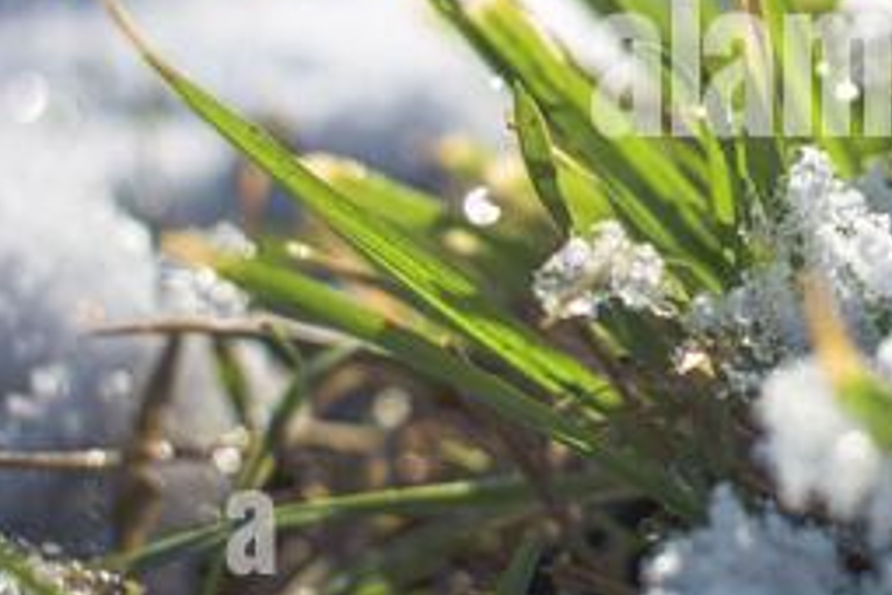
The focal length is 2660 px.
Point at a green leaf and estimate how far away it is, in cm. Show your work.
Position in the image: (439, 365)
Opposite edges: (218, 257), (694, 505)
Size in the image = sqrt((694 - 218)^2 + (505 - 257)^2) = 537 px
Physical size: about 7.9 cm
Depth = focal length * physical size / size in the image = 2660 * 7.9 / 537 = 39.1 cm
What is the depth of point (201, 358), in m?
0.468
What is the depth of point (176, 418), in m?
0.456
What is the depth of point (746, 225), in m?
0.388
